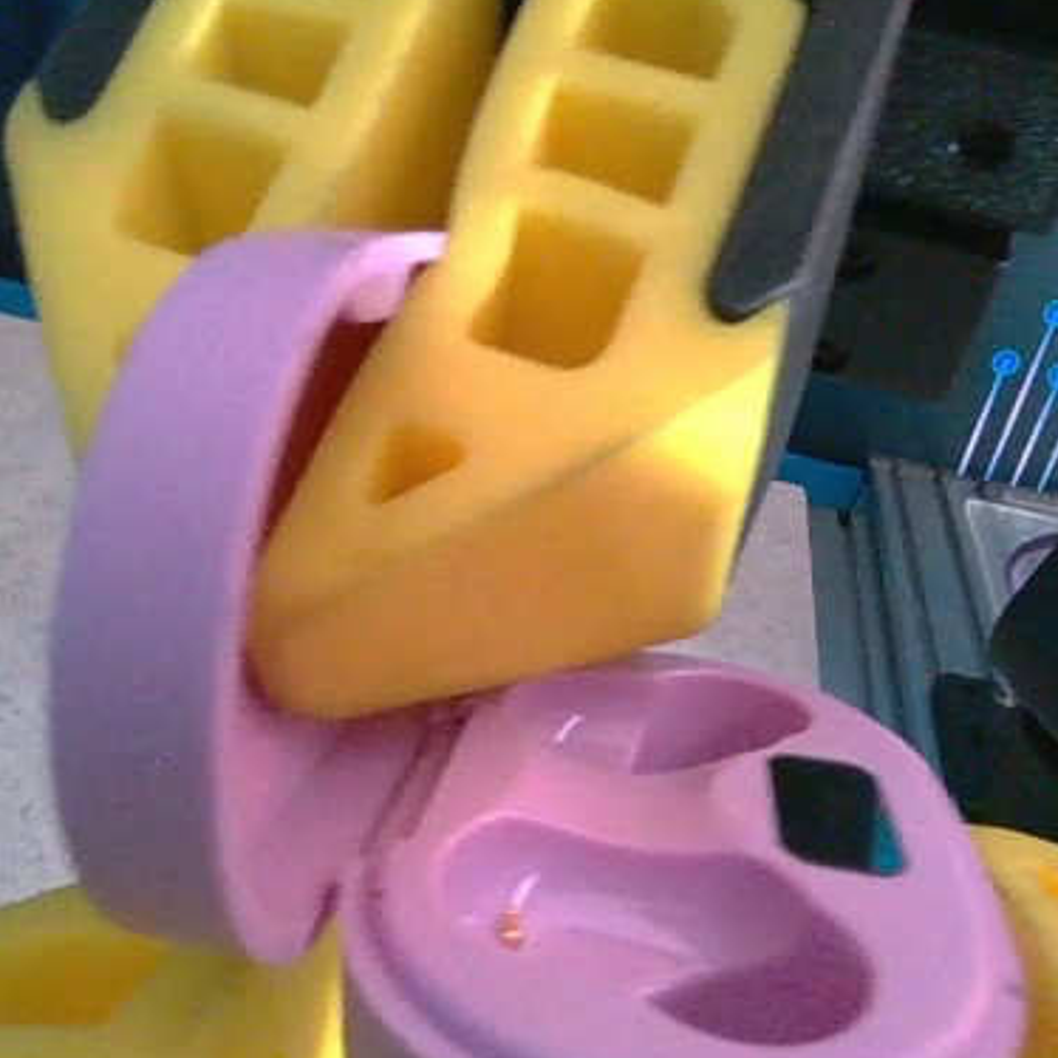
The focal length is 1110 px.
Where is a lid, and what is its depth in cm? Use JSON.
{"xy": [151, 623], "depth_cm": 4.9}
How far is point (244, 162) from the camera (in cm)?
7.7
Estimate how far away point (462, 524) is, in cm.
6.5
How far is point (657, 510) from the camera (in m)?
0.071
